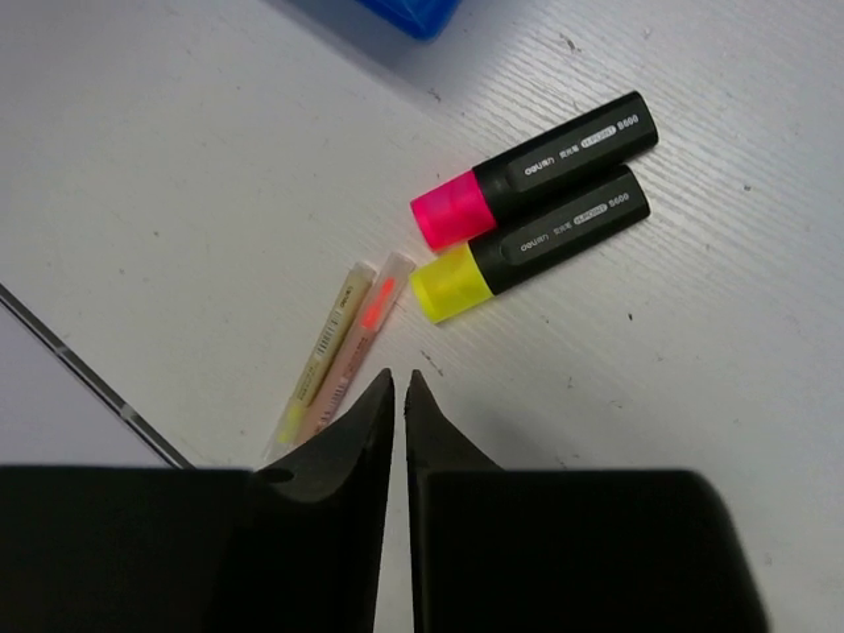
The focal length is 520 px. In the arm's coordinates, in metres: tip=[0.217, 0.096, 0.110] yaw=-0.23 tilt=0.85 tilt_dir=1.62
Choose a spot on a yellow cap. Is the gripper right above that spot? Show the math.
Yellow cap: pixel (450, 286)
Going straight down, the gripper lands at: (474, 344)
Offset right in the image ≈ -0.007 m
Offset up in the image ≈ 0.027 m
Image right, in the arm's axes = (cos(yaw), sin(yaw)) = (cos(-0.23), sin(-0.23)) = (0.974, -0.228)
Image up, in the arm's axes = (-sin(yaw), cos(yaw)) = (0.228, 0.974)
Move = offset right * image right + offset up * image up = -0.007 * (0.974, -0.228) + 0.027 * (0.228, 0.974) = (-0.001, 0.028) m
New position = tip + move = (0.217, 0.096) + (-0.001, 0.028) = (0.216, 0.124) m
Distance to move = sqrt((-0.001)^2 + 0.028^2) = 0.028 m
Lined up (within 0.02 m)? 0.028 >= 0.02, so no
